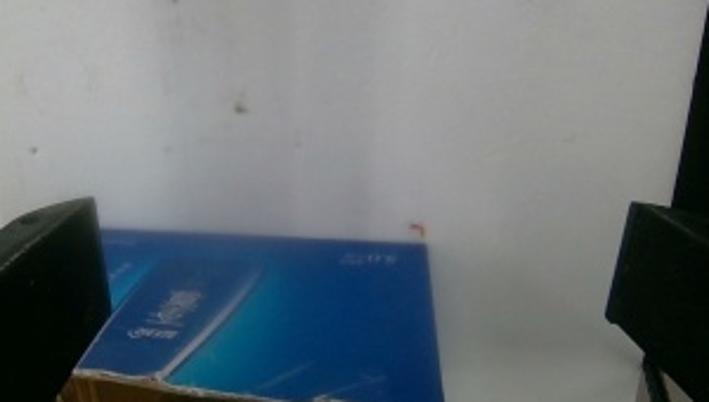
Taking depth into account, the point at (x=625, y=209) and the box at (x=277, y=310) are 8.4 in apart.
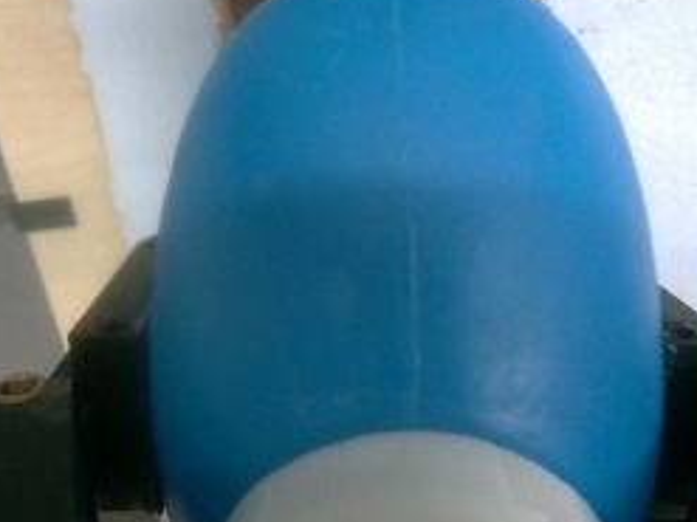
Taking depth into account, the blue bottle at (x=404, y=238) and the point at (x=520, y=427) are 0.9 in apart.
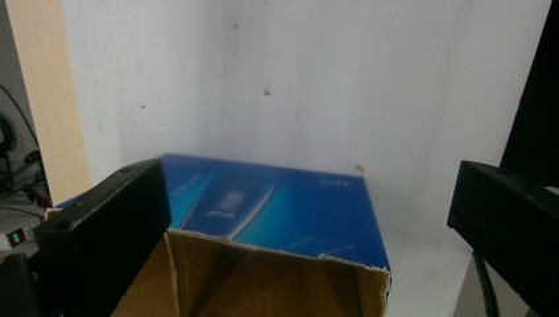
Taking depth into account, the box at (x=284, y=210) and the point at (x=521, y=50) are 10.6 in apart.
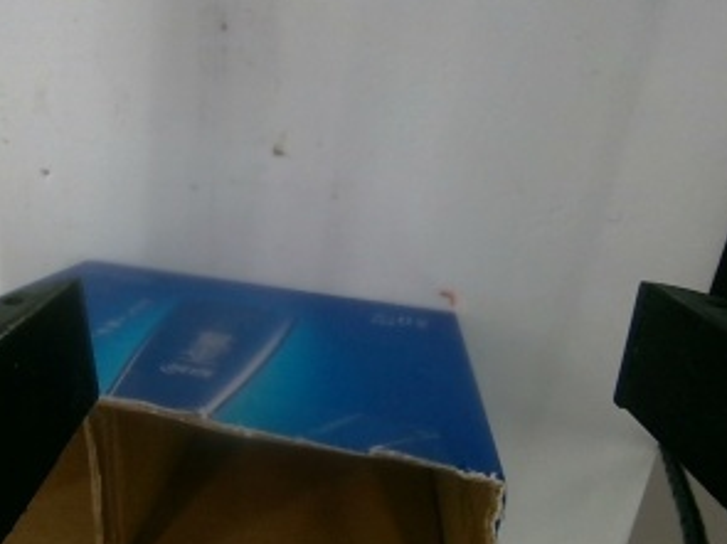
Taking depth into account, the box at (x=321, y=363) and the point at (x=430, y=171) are 5.3 in apart.
